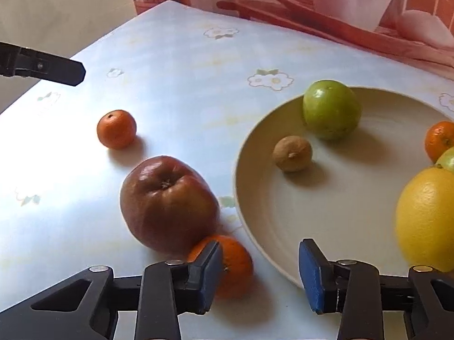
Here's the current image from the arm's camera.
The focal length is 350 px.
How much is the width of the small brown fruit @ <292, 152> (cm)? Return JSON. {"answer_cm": 2.9}
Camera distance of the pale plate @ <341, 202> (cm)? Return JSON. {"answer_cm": 24.1}
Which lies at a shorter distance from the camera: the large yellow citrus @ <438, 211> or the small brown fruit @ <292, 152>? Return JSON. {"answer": "large yellow citrus"}
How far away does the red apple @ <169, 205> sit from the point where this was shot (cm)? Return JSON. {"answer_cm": 19.1}
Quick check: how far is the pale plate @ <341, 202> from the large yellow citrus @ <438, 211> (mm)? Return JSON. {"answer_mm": 79}
